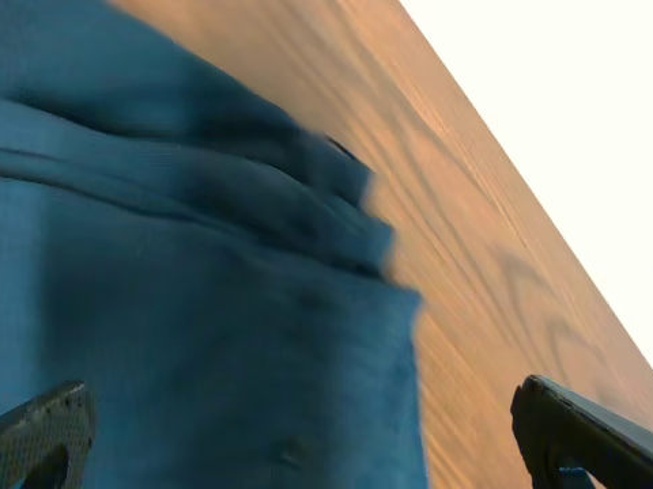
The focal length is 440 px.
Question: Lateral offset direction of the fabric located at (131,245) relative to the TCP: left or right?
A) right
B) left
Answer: B

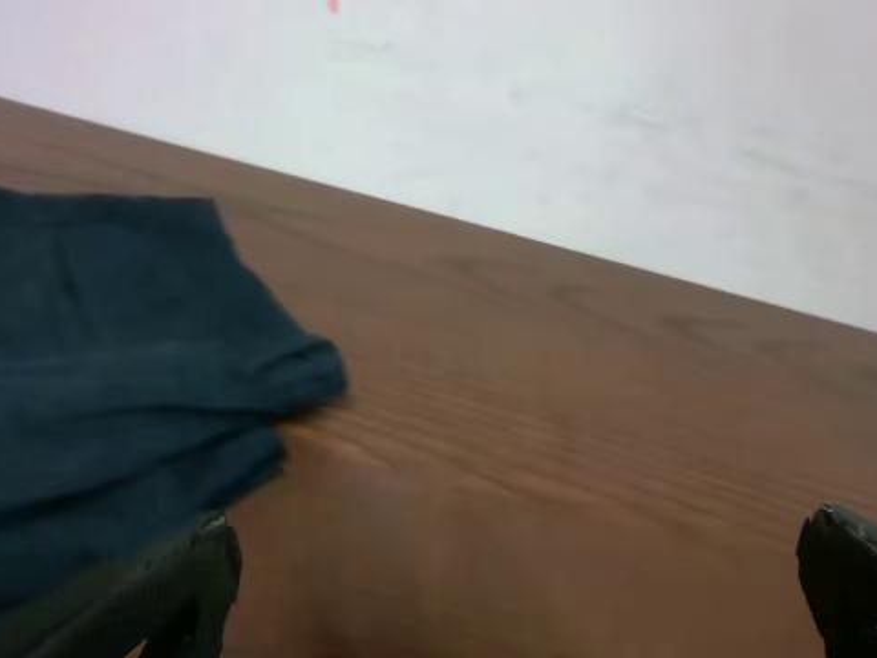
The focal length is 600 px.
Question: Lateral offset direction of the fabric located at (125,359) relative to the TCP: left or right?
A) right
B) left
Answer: B

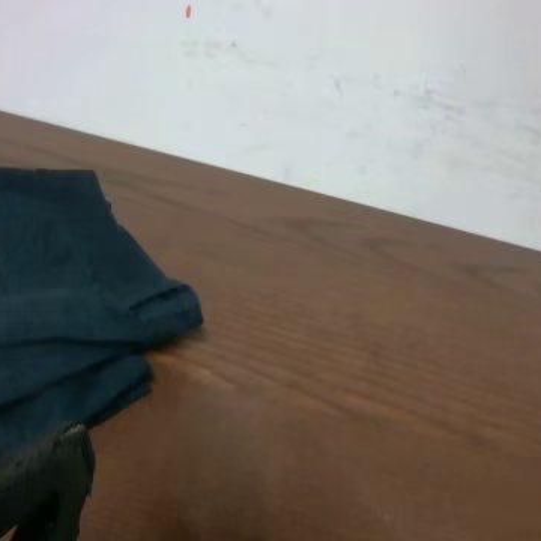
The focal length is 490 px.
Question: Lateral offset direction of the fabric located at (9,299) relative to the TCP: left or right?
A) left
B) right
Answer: A

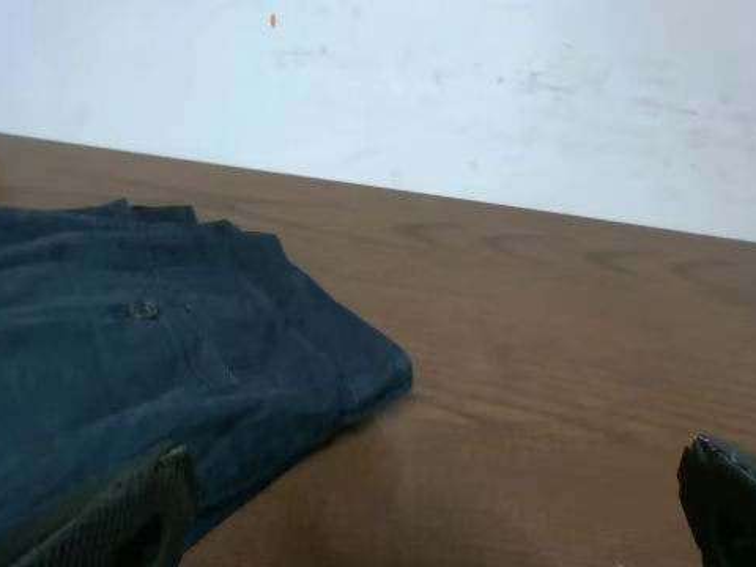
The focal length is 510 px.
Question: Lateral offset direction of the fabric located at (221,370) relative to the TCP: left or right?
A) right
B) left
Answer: B

